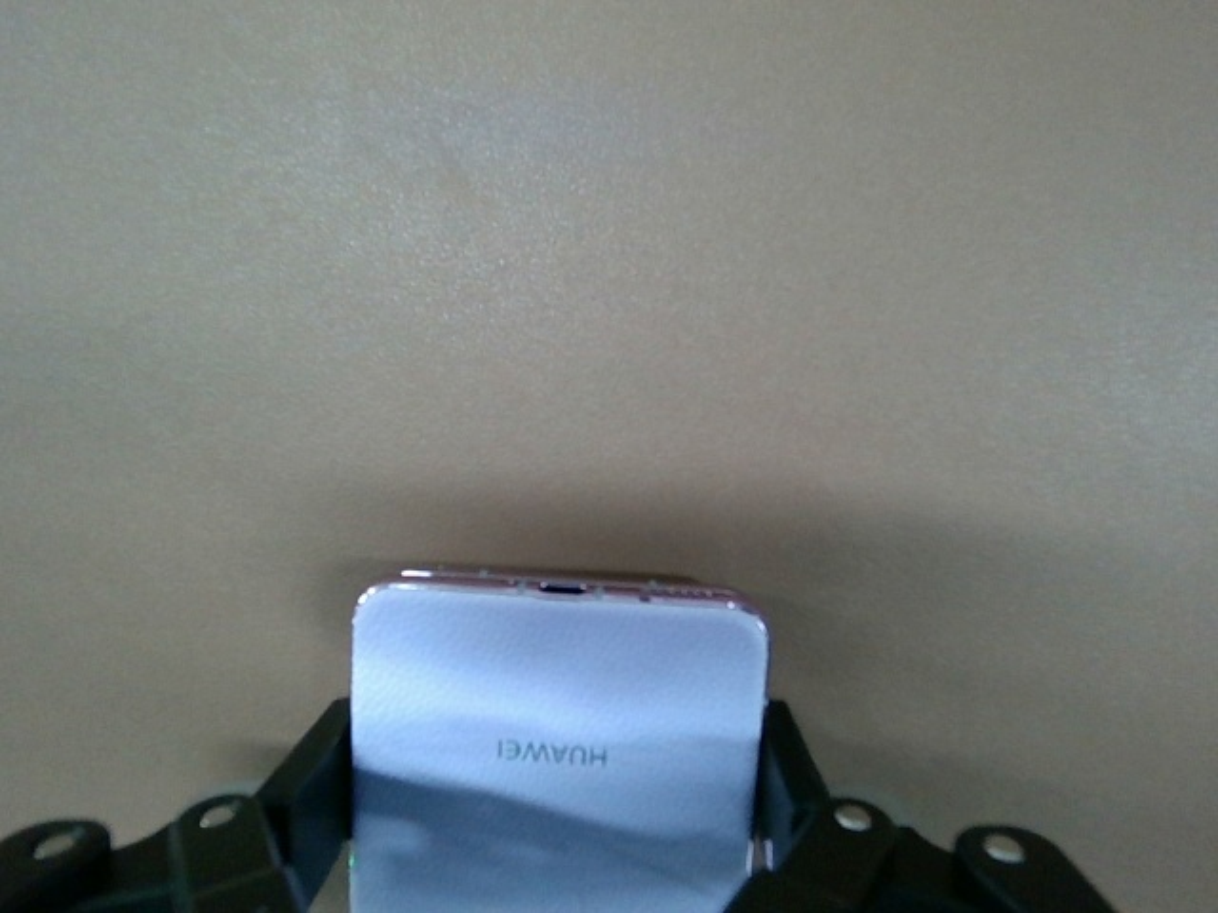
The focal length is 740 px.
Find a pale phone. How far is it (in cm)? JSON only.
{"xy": [556, 727], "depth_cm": 12.9}
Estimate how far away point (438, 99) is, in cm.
13.8
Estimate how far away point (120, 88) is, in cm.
13.7
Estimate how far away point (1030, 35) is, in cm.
13.9
